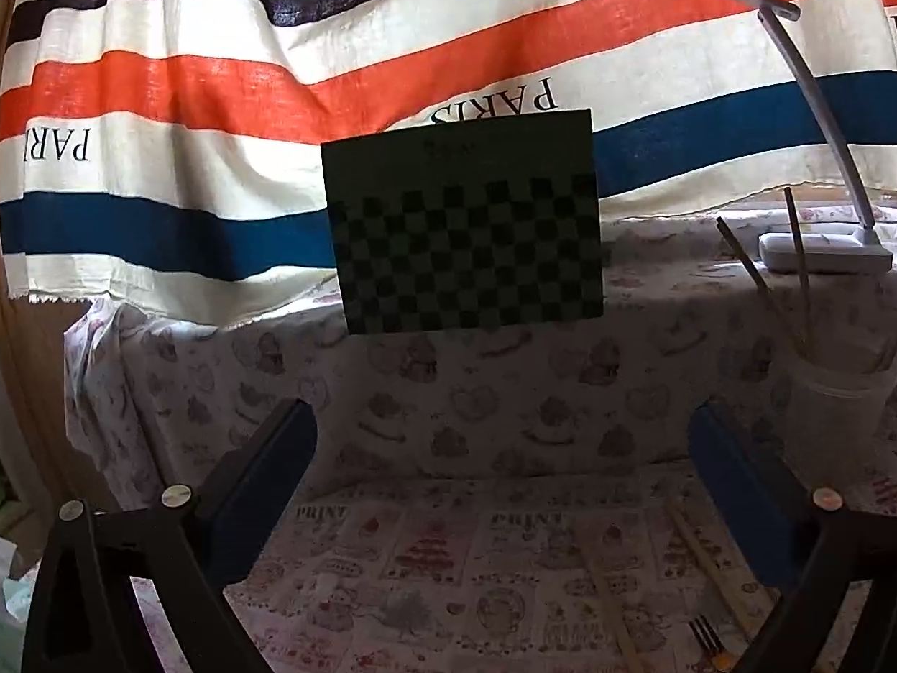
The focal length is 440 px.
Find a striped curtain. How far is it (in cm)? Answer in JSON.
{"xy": [430, 10], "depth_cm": 30.4}
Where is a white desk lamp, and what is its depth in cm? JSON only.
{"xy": [825, 251], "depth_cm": 29.9}
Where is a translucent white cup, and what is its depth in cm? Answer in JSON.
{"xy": [841, 405], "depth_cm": 22.1}
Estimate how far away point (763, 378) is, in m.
0.307
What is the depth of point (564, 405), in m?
0.319
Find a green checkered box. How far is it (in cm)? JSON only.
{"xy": [466, 218], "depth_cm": 26.9}
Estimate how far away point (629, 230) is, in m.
0.403
